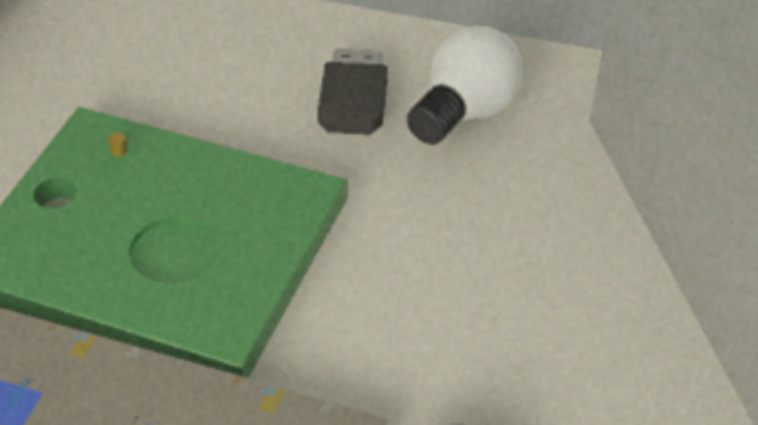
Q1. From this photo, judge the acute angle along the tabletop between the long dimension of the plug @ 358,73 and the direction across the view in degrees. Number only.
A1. 86

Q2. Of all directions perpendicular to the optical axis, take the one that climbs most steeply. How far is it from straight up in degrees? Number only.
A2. 46

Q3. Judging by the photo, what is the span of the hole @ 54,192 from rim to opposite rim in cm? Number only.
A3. 1.6

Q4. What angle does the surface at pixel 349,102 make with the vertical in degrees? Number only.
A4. 88

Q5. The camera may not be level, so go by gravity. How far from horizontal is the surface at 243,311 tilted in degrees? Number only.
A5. 0

